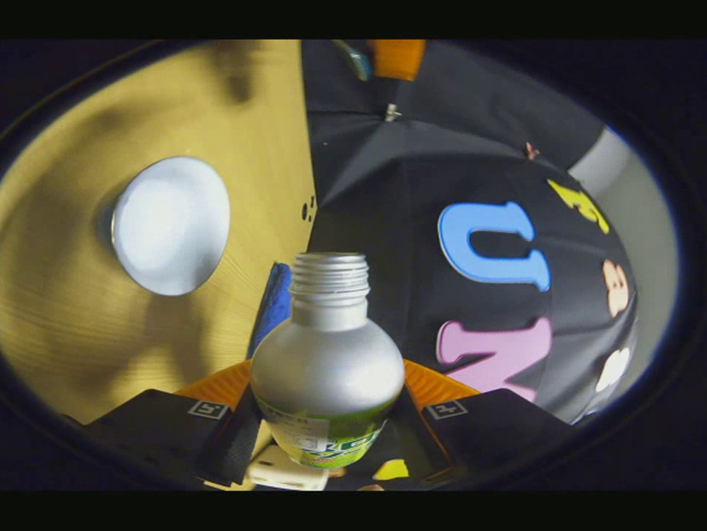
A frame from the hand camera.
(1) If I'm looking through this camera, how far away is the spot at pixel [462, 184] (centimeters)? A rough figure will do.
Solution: 61 cm
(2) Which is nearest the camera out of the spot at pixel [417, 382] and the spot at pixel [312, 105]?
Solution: The spot at pixel [417, 382]
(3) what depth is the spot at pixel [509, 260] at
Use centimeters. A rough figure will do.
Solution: 51 cm
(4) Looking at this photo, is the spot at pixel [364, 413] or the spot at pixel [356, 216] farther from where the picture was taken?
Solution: The spot at pixel [356, 216]
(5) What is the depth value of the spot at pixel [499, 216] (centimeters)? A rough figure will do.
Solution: 55 cm
